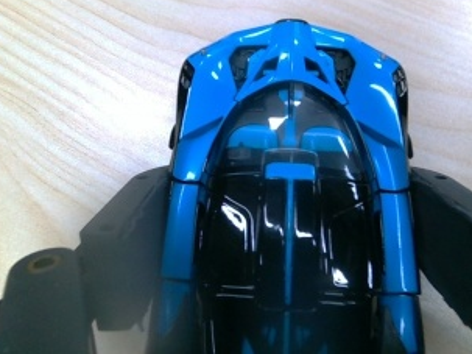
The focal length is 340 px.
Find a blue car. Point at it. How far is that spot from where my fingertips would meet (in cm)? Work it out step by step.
Where the fingertips would meet: at (284, 192), depth ≈ 11.2 cm
Blue car: at (288, 272), depth ≈ 7.1 cm
Forward = object depth - fingertip depth = 7.1 - 11.2 = -4.1 cm
Right of the fingertips ≈ -0.2 cm
Down from the fingertips ≈ 1.4 cm
Distance = √(forward² + right² + down²) = √((-4.1)² + (-0.2)² + 1.4²) = 4.3 cm
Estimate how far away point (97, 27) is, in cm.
14.0
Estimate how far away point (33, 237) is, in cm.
11.1
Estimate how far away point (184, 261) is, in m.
0.075
